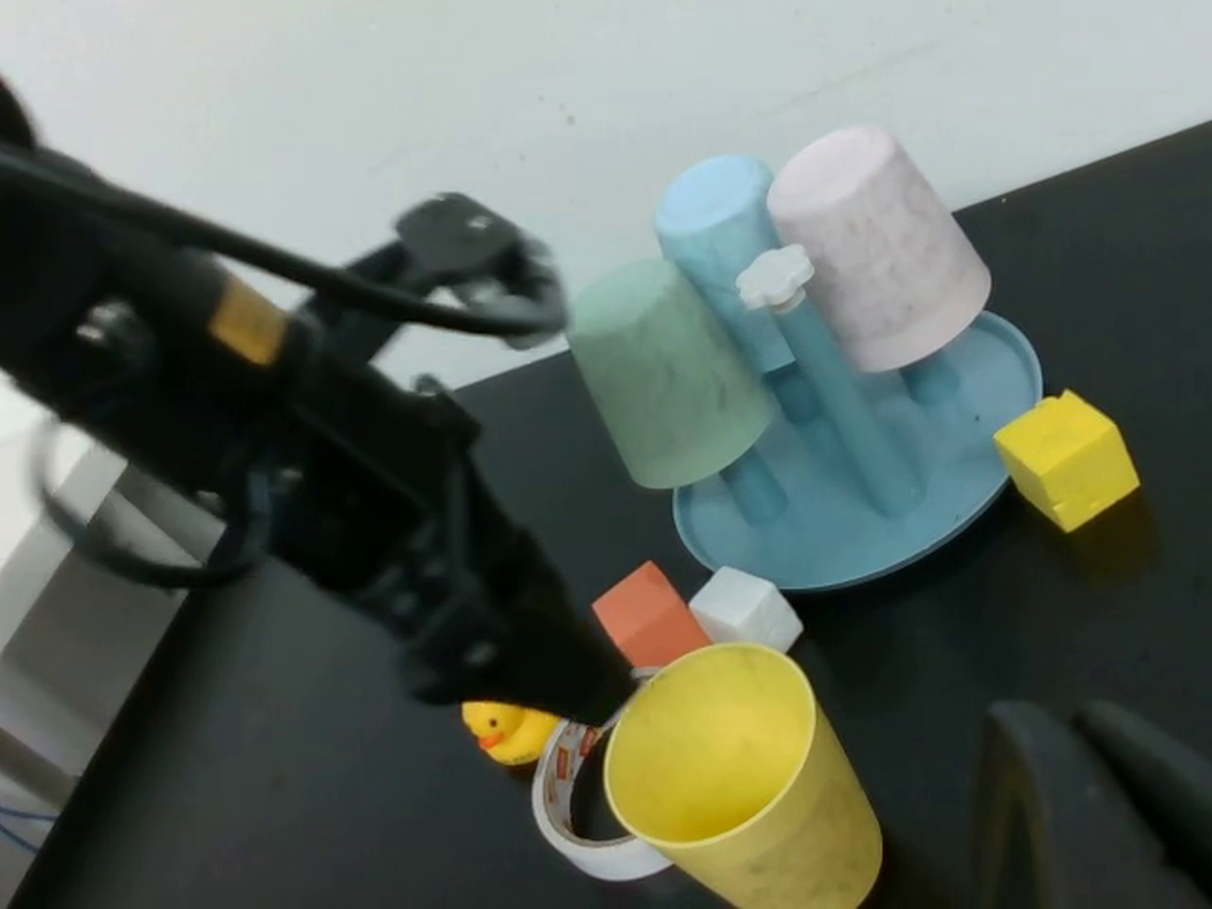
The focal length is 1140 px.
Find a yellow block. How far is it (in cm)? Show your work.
Pixel: (1067, 455)
Opposite edges: (1034, 408), (1102, 511)
Size in the image = √((1102 - 1034)² + (511 - 408)²) = 123 px
Actual size ≈ 4.6 cm
Depth = focal length · actual size / size in the image = 1140 · 4.6 / 123 = 42.6 cm
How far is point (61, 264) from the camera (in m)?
0.25
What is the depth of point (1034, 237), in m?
0.56
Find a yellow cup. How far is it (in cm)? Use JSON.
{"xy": [730, 771], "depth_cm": 38.0}
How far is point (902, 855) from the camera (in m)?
0.37
